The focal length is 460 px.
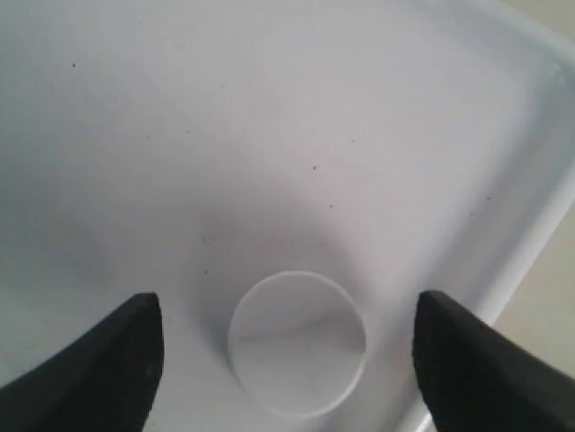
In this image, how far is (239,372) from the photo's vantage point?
14.8 centimetres

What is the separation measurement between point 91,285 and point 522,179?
15.3 centimetres

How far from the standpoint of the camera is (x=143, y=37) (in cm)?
18.3

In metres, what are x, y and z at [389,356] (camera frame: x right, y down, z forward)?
(0.031, 0.043, 0.145)

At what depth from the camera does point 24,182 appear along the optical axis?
0.556 ft

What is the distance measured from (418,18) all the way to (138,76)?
0.368ft

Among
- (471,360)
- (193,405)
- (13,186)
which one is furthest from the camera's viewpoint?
(13,186)

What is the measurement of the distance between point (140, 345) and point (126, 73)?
0.118m

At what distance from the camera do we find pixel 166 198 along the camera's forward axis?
16.5 cm

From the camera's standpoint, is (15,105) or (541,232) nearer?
(541,232)

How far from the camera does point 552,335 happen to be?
0.489 ft

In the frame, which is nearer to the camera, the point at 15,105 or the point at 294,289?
the point at 294,289

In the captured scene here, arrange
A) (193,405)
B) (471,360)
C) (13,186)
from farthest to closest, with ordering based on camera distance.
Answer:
(13,186)
(193,405)
(471,360)

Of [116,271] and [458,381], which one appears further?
[116,271]

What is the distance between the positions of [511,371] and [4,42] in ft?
0.688

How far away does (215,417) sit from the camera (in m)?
0.146

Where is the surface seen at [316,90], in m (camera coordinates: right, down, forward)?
(0.011, -0.048, 0.174)

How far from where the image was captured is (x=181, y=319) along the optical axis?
15.4 cm

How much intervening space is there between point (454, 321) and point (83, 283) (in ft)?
0.396

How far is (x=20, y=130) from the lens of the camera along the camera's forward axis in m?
0.175

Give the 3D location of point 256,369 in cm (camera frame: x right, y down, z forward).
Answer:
(-1.0, 4.8, 14.8)

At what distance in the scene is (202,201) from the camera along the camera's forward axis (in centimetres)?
16.4

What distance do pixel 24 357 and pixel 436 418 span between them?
0.421ft
